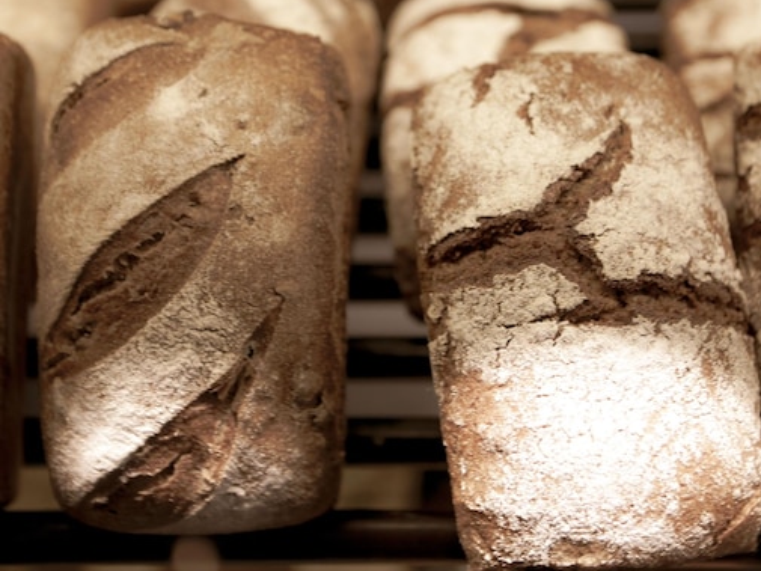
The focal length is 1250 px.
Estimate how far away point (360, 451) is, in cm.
60.9
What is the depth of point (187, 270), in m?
0.506
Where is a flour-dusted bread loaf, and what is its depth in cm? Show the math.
Pixel: (196, 277)
Opposite edges: (187, 531), (205, 15)
Size in pixels = sqrt((205 - 187)^2 + (531 - 15)^2) = 516 px
Real size: about 21.0 cm
Depth = focal length * real size / size in pixels = 1250 * 21.0 / 516 = 50.9 cm
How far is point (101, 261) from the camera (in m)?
0.509
